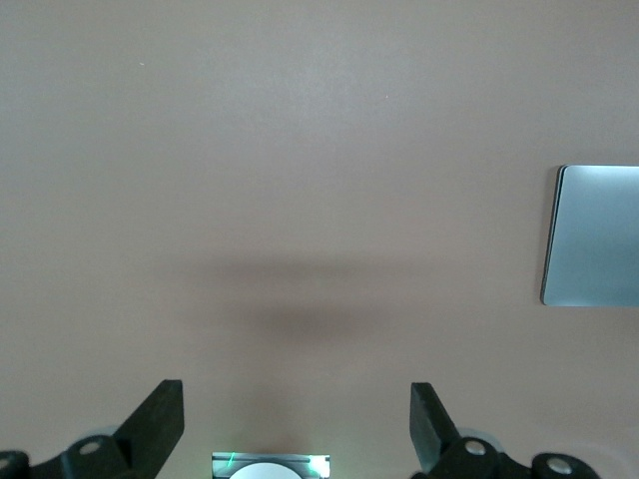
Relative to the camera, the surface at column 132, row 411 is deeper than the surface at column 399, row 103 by 9.2cm.
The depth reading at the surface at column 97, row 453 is 10.1cm.
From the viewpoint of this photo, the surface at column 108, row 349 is 59.3cm away.
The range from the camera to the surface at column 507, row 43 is 51.0cm.
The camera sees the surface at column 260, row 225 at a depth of 55.6cm.
